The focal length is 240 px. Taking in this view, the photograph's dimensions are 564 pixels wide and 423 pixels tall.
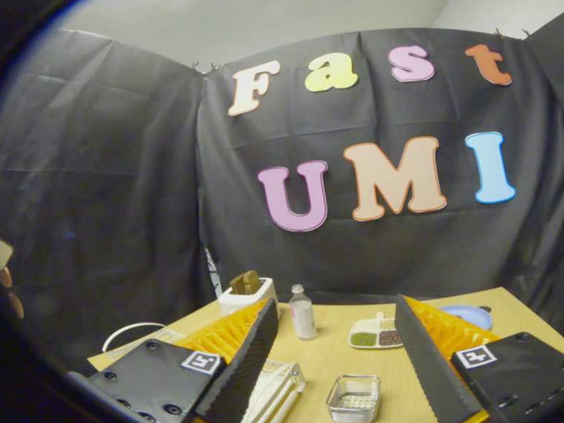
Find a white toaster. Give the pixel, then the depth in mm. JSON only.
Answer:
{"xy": [247, 293], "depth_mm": 648}

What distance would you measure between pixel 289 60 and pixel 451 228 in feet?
3.629

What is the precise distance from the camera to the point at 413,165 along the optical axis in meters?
0.727

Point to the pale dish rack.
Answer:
(274, 397)

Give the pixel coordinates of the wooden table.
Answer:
[405,392]

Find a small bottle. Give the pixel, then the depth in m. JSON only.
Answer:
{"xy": [303, 311], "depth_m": 0.567}

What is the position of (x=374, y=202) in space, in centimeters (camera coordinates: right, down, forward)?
(32.4, -3.9, 79.7)

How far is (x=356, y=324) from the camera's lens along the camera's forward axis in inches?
23.25

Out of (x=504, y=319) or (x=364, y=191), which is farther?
(x=364, y=191)

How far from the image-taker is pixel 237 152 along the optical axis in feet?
3.447

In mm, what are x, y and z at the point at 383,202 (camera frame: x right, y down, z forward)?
(353, -35, 784)

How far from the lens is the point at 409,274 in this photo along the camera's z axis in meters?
0.752

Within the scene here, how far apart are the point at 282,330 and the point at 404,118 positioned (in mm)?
939

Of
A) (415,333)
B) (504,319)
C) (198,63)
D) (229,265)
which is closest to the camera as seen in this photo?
(415,333)

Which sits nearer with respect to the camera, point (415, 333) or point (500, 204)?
point (415, 333)

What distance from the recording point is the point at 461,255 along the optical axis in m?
0.658

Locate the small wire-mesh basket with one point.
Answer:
(353, 398)

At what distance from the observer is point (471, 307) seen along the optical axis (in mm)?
456

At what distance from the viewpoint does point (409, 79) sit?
2.304 ft

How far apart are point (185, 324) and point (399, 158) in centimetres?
105.6

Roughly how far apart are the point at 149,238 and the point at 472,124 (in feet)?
4.534

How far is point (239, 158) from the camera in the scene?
3.433ft
